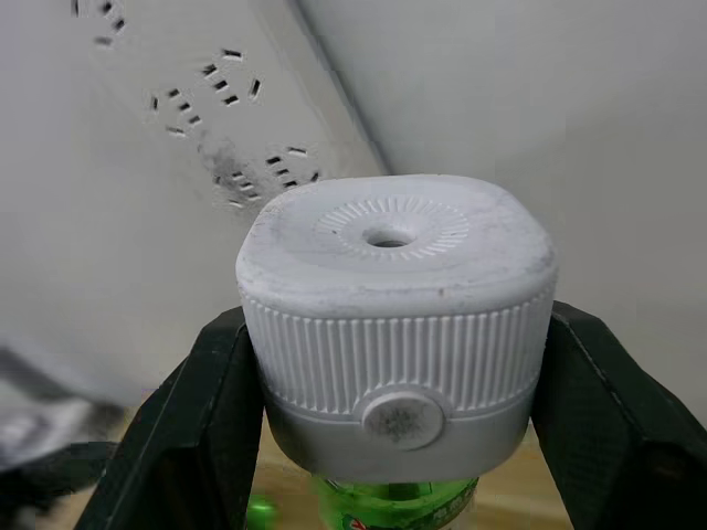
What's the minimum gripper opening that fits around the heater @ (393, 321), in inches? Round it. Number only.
2
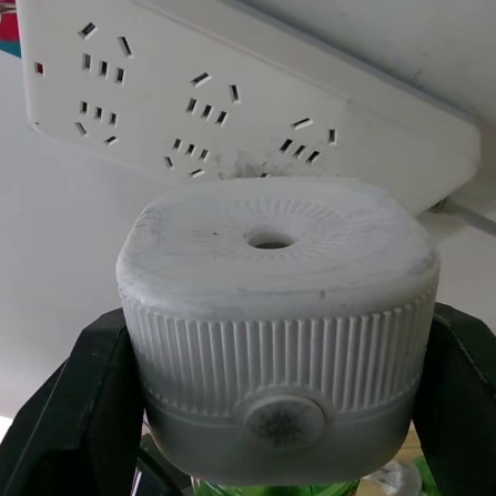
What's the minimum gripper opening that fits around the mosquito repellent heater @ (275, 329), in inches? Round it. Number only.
2
